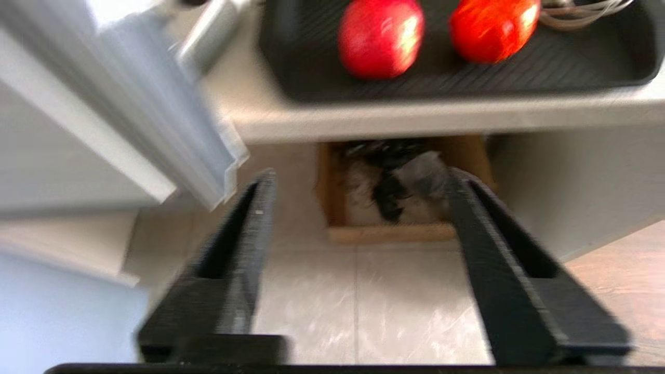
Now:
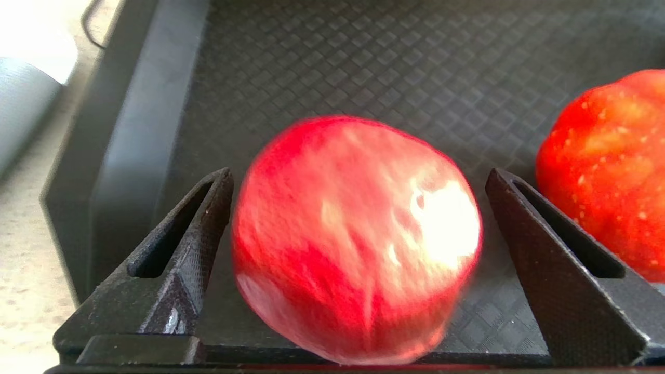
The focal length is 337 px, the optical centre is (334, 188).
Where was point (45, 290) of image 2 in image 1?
[241, 113]
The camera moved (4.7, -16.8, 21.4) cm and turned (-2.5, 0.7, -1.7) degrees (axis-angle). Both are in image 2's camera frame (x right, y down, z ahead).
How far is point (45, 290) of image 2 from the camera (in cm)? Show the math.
Match in image 1: (241, 113)
Lens distortion: small
Corrected for the turn = (241, 113) rotated by (2.5, -0.7, 1.7) degrees = (238, 94)
Shift in y = 94 - 290 = -196 px
Pixels from centre = 94 - 188 = -94 px
Depth = (focal length × move down - pixels from centre × move ahead) / shift = (337 × (-16.8) - (-94) × 21.4) / (-196) = (-5661.6 - (-2011.6)) / (-196) = -3650 / (-196) = 18.6 cm
